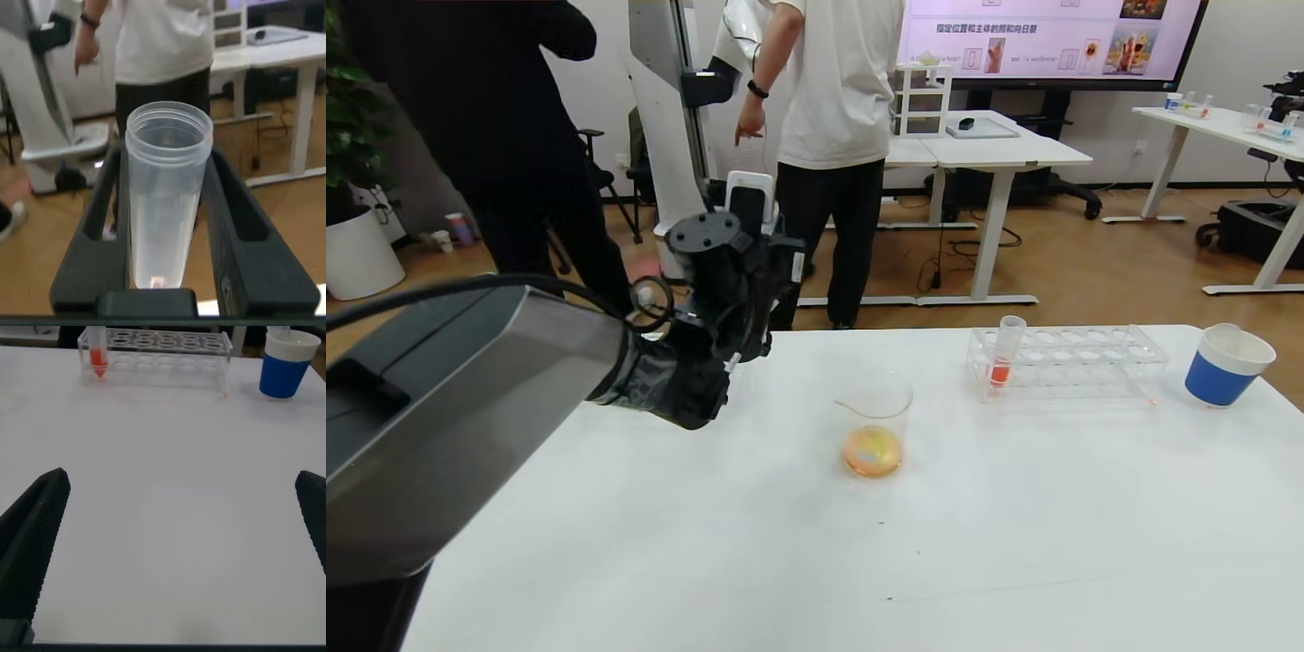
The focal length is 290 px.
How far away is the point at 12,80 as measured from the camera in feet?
5.140

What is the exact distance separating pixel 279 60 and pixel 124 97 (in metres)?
0.725

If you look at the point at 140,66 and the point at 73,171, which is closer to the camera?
the point at 140,66

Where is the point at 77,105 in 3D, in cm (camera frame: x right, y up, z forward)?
(-93.4, 62.6, 311.6)

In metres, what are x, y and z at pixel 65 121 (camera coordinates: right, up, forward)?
(-0.621, 0.263, 1.817)

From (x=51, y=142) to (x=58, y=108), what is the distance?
22.4 cm

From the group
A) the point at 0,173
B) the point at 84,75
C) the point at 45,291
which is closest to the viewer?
the point at 45,291

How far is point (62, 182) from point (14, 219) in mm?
365

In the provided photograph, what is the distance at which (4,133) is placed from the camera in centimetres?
297.2

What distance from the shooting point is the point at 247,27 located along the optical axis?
2.631m

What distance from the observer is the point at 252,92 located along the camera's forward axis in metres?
2.673

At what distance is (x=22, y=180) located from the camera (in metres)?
2.089

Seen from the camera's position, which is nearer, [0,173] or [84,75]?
[0,173]

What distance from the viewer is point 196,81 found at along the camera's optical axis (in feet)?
3.345

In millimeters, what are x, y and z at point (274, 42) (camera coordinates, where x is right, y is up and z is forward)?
(599, 652, 1629)

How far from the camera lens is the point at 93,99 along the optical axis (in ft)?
10.208

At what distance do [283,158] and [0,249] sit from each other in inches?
69.44

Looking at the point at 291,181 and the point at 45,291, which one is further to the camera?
the point at 291,181

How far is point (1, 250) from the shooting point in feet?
4.799

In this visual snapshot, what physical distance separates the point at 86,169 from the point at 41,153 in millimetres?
298

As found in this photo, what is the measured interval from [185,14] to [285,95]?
2.356 meters

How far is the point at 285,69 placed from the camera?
2953mm

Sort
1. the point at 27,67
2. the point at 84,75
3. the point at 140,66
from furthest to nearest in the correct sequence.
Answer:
1. the point at 84,75
2. the point at 27,67
3. the point at 140,66
